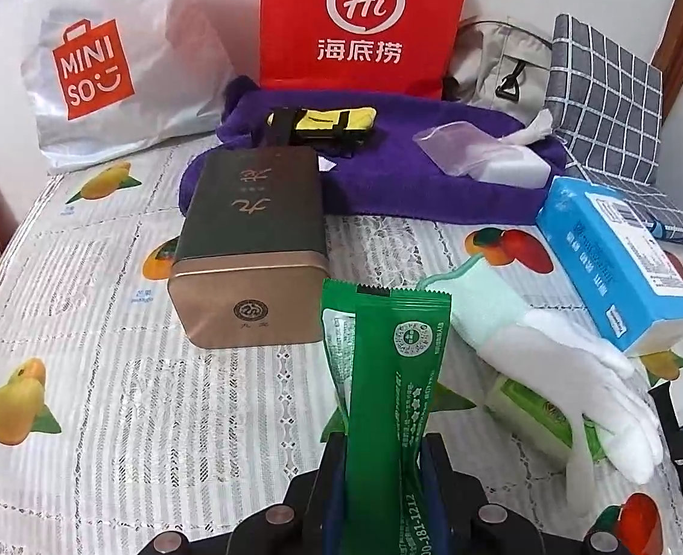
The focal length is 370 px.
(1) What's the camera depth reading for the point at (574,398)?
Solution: about 0.16 meters
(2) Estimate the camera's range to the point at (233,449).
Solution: about 0.17 meters
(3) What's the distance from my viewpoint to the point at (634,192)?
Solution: about 0.41 meters
